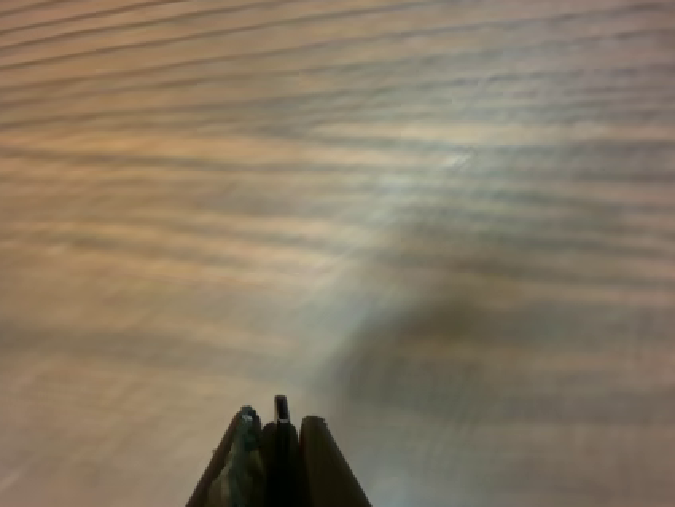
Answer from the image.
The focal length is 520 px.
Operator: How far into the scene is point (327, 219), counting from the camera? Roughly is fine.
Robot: Approximately 17 centimetres
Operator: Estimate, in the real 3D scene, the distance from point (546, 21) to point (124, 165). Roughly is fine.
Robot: Approximately 15 centimetres
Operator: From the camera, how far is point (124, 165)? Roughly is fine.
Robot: Approximately 18 centimetres
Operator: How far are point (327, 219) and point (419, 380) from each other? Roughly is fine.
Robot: Approximately 6 centimetres
